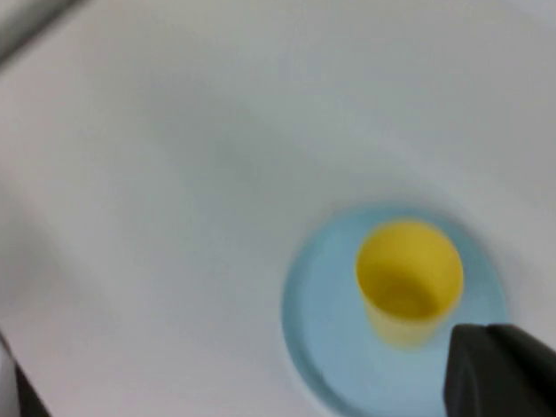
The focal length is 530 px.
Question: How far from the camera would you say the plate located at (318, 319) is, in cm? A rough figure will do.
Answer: roughly 46 centimeters

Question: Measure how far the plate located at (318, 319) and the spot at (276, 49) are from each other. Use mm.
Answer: roughly 312 millimeters

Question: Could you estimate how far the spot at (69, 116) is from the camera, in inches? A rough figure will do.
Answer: roughly 24 inches

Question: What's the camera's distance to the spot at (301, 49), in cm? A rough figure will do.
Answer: roughly 60 centimeters

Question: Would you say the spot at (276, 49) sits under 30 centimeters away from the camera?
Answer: no

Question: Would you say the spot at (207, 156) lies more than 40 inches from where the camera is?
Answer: no

